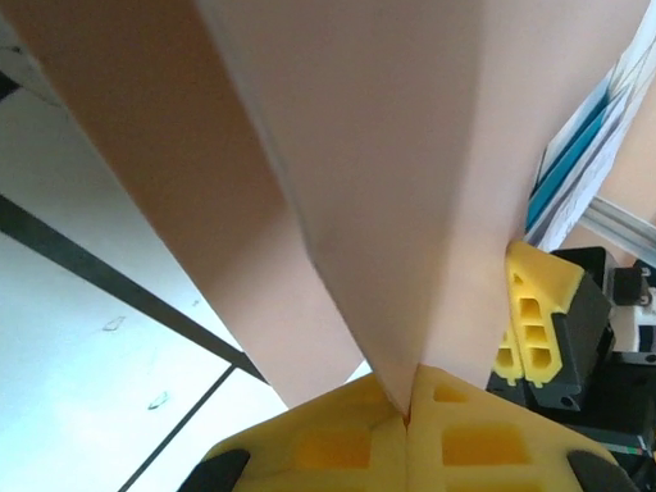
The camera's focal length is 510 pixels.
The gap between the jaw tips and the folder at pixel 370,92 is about 5.5 cm.
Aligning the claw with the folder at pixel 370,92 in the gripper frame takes 0.5 cm to the left and 5.1 cm up.
